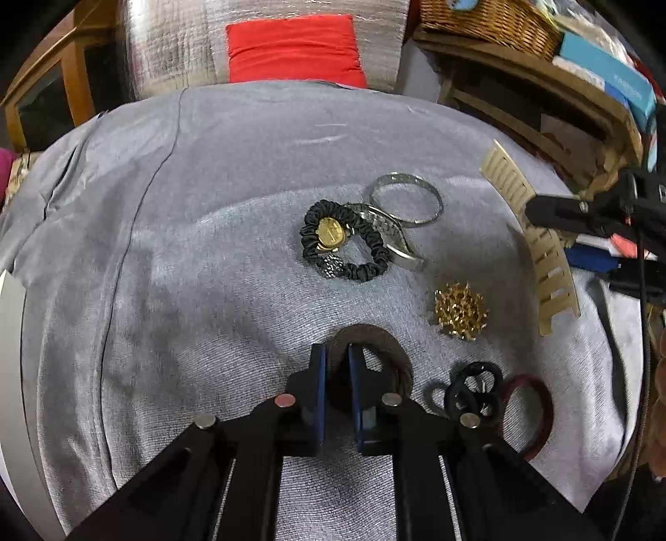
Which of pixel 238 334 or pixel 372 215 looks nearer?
pixel 238 334

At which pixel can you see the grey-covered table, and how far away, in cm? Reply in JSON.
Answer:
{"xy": [208, 250], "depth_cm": 16.9}

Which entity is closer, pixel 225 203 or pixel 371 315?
pixel 371 315

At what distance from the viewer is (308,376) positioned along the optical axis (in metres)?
0.090

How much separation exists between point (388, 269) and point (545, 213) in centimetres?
10.5

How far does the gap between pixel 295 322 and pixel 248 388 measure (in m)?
0.044

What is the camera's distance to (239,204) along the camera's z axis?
7.73 inches

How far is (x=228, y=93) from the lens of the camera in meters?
0.395

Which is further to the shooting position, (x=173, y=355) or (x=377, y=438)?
(x=173, y=355)

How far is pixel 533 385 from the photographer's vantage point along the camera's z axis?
0.112m

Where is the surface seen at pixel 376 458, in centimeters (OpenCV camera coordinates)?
(2.0, 8.0, 9.7)

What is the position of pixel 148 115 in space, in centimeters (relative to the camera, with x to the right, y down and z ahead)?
(-34.5, -31.9, 30.5)

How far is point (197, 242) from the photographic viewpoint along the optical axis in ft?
0.571

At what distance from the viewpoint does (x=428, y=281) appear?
6.14 inches

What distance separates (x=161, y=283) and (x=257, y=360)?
0.096 metres

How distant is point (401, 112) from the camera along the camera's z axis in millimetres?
374

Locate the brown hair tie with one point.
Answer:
[385,354]

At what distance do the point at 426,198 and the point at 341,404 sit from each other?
180 mm

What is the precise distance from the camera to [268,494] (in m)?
0.041
